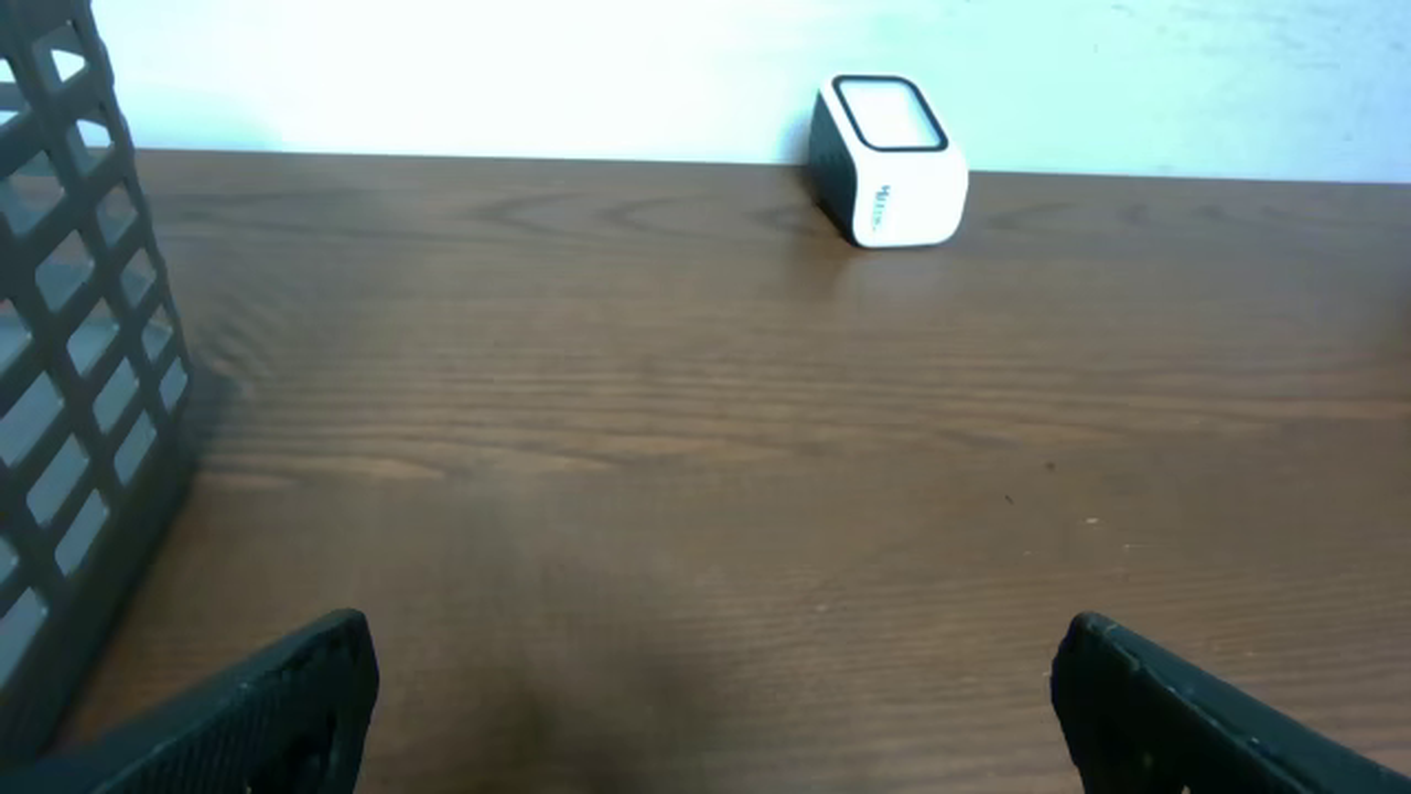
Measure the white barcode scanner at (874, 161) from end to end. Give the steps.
Real size ≈ 11.9 cm
Opposite edges: (808, 161), (964, 161)
Size in the image = 964 - 808 = 156 px
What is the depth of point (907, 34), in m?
0.57
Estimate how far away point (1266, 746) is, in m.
0.06
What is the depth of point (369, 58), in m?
0.52
